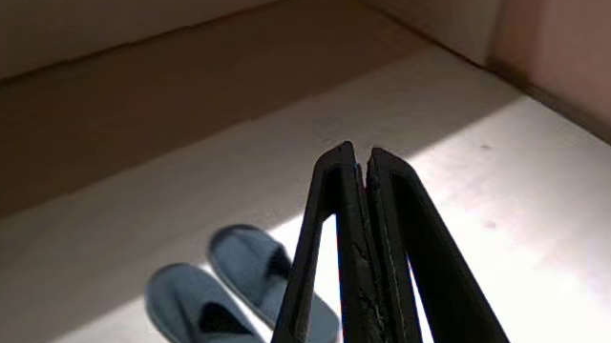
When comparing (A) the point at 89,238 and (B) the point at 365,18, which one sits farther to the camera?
(B) the point at 365,18

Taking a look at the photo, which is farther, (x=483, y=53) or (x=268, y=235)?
(x=483, y=53)

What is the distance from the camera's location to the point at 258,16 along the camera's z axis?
157.8cm

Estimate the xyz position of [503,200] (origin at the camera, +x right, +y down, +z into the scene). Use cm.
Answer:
(36.4, 5.3, 112.8)

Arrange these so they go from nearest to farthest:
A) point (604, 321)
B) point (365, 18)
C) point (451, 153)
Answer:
point (604, 321) < point (451, 153) < point (365, 18)

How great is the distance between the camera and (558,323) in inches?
36.29

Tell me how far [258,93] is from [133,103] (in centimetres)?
26.0

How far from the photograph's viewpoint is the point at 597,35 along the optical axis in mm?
1239

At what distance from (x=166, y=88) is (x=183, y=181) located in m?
0.297

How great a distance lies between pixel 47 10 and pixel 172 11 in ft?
0.929

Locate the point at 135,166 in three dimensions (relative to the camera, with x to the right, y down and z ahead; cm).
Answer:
(-31.0, -1.0, 113.4)

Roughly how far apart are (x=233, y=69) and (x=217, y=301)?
2.154 feet

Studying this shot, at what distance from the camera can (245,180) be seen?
1127 mm

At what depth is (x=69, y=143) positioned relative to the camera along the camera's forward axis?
1174mm

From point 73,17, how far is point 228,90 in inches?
13.92

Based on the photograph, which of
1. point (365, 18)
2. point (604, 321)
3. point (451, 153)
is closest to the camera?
point (604, 321)

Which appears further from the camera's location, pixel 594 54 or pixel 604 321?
pixel 594 54

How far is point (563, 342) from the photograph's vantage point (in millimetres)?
898

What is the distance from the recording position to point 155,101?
128.4 cm

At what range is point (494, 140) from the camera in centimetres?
126.2

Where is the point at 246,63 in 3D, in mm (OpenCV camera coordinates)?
(-132, -246, 1414)

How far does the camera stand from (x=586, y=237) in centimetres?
106.6

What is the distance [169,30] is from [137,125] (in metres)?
0.331
